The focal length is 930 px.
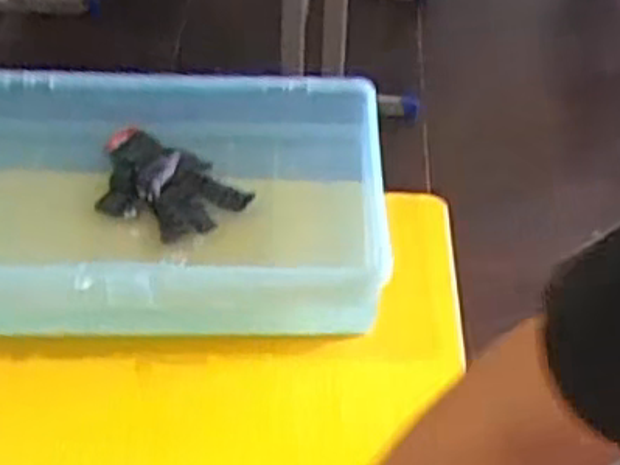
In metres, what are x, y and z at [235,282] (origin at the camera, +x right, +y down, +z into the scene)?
(-0.051, 0.034, 0.643)

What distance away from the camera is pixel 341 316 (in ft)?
2.248

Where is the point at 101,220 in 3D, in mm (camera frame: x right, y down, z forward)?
(-162, -10, 740)

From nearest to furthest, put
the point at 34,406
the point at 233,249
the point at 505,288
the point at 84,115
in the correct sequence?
1. the point at 34,406
2. the point at 233,249
3. the point at 84,115
4. the point at 505,288

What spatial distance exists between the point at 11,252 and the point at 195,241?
0.467 feet

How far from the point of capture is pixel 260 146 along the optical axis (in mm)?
826

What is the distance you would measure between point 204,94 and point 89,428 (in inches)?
11.48

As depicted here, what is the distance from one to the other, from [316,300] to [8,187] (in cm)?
27.0

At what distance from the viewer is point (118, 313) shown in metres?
0.659

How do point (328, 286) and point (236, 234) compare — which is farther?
point (236, 234)

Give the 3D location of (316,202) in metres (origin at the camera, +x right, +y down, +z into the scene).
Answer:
(0.005, -0.024, 0.756)

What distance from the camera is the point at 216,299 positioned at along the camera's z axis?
659 mm

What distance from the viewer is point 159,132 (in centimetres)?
80.0

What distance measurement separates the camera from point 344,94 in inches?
31.04

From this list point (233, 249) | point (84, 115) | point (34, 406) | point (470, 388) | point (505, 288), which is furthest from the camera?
point (505, 288)

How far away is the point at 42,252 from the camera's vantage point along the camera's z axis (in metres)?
0.733

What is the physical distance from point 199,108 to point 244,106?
38 mm

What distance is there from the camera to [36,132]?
0.776 meters

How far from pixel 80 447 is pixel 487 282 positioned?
1.086 metres

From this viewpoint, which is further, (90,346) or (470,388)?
(90,346)

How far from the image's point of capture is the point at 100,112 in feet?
2.578

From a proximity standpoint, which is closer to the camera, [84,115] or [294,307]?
[294,307]

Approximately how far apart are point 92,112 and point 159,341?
0.217m
